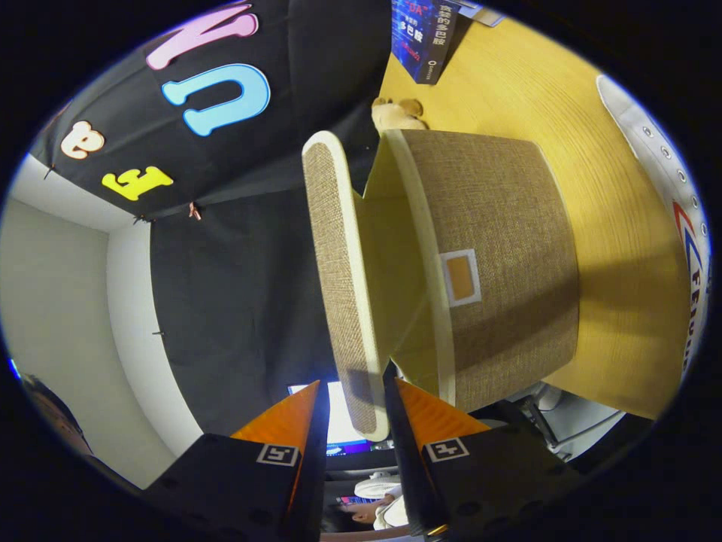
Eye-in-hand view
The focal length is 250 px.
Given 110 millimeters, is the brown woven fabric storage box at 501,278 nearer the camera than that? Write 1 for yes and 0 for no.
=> 0
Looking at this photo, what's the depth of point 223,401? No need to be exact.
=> That's 98 centimeters.
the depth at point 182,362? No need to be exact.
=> That's 101 centimeters.
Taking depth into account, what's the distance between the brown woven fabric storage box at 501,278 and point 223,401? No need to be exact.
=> ~141 centimeters
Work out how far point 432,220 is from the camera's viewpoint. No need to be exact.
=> Around 15 centimeters.
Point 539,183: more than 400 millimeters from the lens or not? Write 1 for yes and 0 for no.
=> 0
